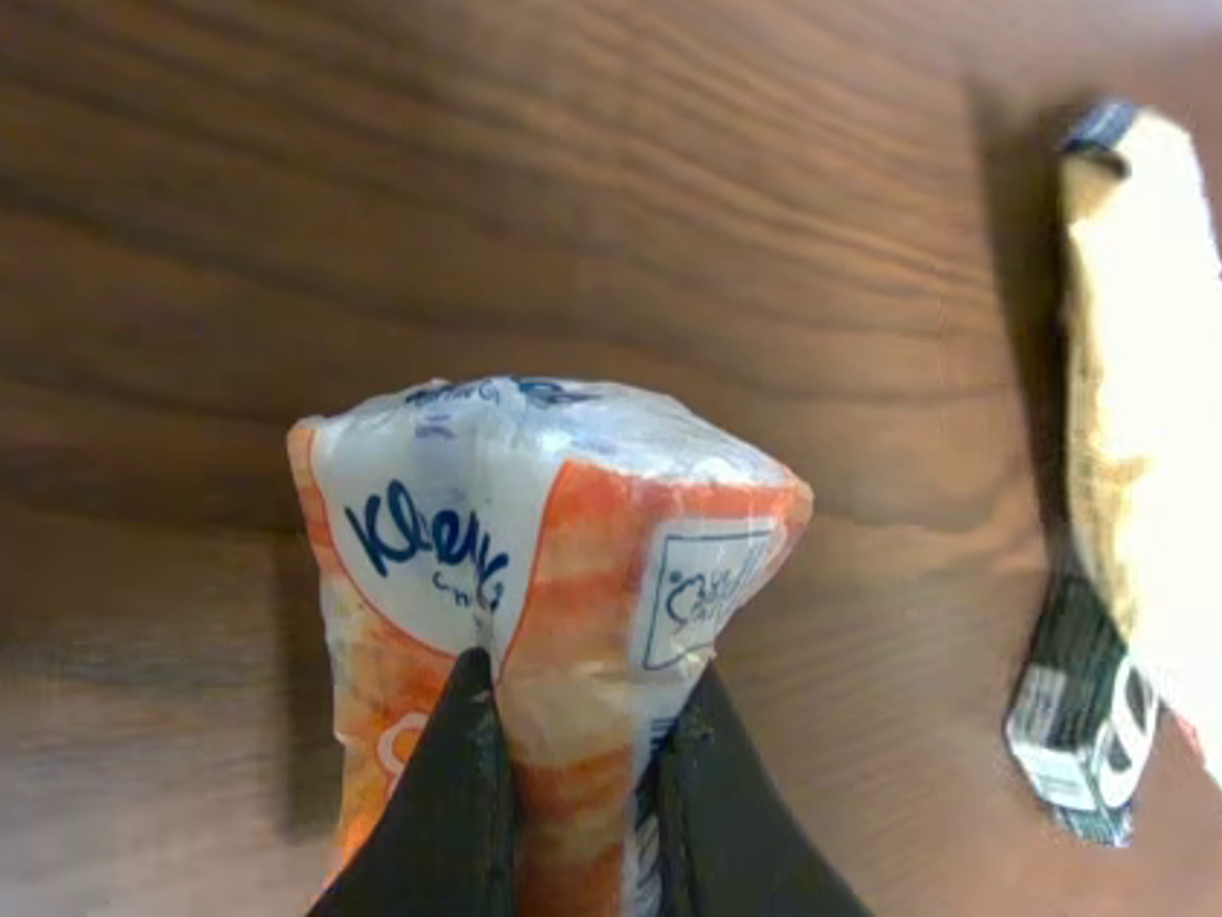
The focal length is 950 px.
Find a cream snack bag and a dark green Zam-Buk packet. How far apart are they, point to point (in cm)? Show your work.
Cream snack bag: at (1185, 544), depth ≈ 27.8 cm
Dark green Zam-Buk packet: at (1081, 718), depth ≈ 28.6 cm
Gap across the image ≈ 6.1 cm
Depth gap = 28.6 − 27.8 = 0.8 cm
Straight-line distance = √(gap across the image² + depth gap²) = √(6.1² + 0.8²) = 6.2 cm
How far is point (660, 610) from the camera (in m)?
0.072
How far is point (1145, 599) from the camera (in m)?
0.278
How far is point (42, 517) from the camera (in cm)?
10.4
